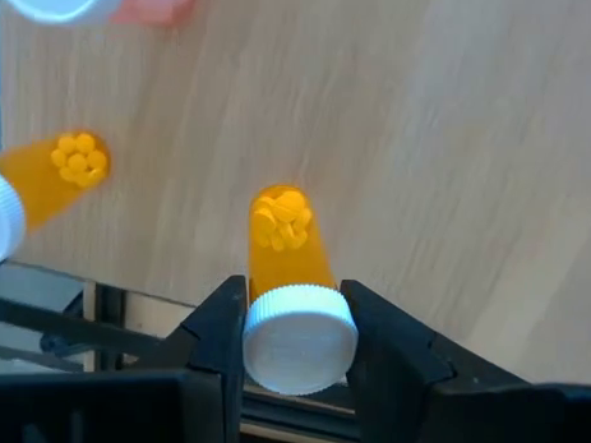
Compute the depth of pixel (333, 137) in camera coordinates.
Pixel (333, 137) sits about 14.1 centimeters away.

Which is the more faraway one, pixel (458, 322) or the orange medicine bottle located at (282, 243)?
Pixel (458, 322), by depth.

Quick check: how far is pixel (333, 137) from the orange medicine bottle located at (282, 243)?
Close to 4.6 centimeters.

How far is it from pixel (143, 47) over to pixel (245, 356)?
Around 10.8 centimeters, point to point.

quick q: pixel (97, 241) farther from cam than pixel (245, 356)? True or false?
true

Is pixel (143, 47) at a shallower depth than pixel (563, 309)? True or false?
true

